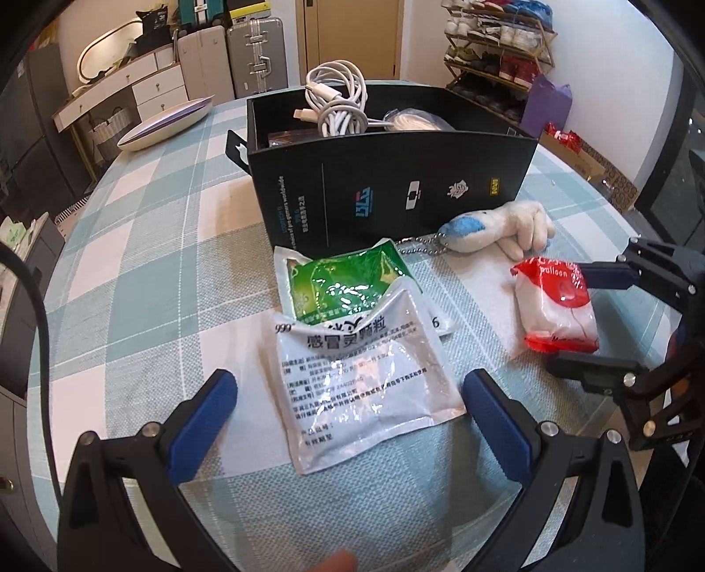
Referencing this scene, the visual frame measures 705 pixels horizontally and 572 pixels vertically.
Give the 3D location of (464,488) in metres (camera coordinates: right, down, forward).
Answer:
(0.049, 0.084, 0.086)

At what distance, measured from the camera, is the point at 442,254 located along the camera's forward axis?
162 mm

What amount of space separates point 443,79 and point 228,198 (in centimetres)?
226.2

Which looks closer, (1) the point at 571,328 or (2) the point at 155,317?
(1) the point at 571,328

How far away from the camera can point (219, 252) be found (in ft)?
0.531

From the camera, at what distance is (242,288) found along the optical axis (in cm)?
14.6

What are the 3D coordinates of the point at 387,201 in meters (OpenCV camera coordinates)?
(0.019, -0.048, 0.137)

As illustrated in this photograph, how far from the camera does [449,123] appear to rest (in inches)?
7.82

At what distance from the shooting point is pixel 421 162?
0.122m

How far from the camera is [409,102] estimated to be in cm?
19.3

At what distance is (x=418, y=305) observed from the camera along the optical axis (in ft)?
0.391

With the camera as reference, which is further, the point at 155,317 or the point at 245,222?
the point at 245,222

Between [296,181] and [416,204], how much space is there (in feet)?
0.230

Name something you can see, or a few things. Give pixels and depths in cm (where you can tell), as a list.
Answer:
- packet [555, 308]: 11.3 cm
- green sachet [339, 282]: 12.8 cm
- silver medicine sachet [357, 379]: 10.5 cm
- white oval dish [163, 126]: 27.6 cm
- coiled white cable [339, 101]
- plush [498, 229]: 14.2 cm

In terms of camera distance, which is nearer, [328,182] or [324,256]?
[328,182]

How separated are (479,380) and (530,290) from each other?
67mm

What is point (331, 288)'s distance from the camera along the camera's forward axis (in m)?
0.127

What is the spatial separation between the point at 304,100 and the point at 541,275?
0.204m
